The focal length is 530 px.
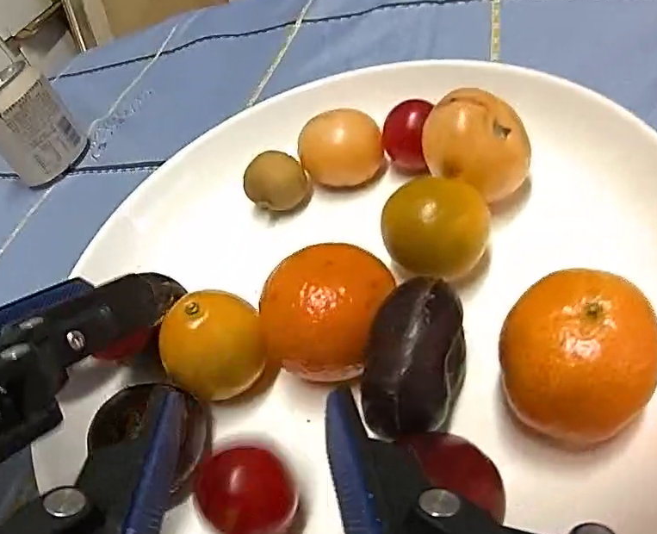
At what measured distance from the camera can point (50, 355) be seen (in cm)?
11.8

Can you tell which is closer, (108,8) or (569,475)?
(569,475)

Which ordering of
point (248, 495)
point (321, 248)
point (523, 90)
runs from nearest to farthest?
point (248, 495)
point (321, 248)
point (523, 90)

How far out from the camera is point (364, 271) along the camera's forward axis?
161mm

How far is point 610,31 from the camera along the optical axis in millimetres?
275

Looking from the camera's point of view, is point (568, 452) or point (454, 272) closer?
point (568, 452)

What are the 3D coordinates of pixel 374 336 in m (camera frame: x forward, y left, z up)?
(0.142, -0.013, -0.019)

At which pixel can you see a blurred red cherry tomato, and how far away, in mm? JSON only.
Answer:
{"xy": [246, 493], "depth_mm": 127}

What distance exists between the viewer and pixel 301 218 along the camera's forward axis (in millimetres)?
240

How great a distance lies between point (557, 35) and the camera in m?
0.287

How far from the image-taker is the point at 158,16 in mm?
1210

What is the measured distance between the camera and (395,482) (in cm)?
8.5

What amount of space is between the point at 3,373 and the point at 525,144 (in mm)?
189

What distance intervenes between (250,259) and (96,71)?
1.311 ft

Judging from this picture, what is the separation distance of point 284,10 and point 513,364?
15.41 inches

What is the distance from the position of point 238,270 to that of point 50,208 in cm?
20.1

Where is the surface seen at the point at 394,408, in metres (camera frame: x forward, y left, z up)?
(0.133, -0.018, -0.036)

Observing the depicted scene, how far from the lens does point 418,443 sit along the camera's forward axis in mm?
122
